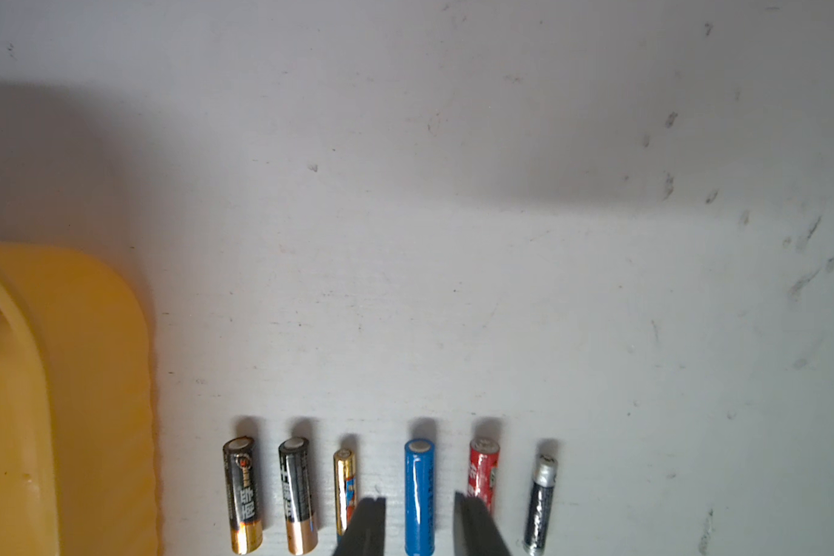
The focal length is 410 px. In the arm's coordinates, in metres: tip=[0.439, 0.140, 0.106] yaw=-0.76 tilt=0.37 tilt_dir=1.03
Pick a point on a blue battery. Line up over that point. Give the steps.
Blue battery: at (419, 474)
Where the gripper would land: (430, 384)
Offset right in the image ≈ -0.004 m
Offset up in the image ≈ -0.033 m
Image right, in the arm's axes = (cos(yaw), sin(yaw)) = (cos(-0.76), sin(-0.76)) = (0.725, -0.689)
Image up, in the arm's axes = (-sin(yaw), cos(yaw)) = (0.689, 0.725)
Move = offset right · image right + offset up · image up = -0.004 · (0.725, -0.689) + (-0.033) · (0.689, 0.725) = (-0.026, -0.021) m
New position = tip + move = (0.439, 0.140) + (-0.026, -0.021) = (0.413, 0.119) m
Distance to move = √((-0.026)² + (-0.021)²) = 0.033 m
Lined up to begin with (within 0.02 m)? 0.033 ≥ 0.02, so no
